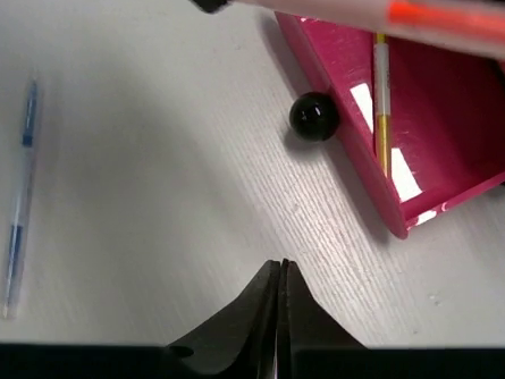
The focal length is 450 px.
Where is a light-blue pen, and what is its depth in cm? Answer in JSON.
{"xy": [18, 229], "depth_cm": 26.2}
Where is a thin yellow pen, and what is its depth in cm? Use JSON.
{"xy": [381, 67], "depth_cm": 28.6}
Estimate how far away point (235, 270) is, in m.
0.273
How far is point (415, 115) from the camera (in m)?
0.293
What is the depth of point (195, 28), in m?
0.299
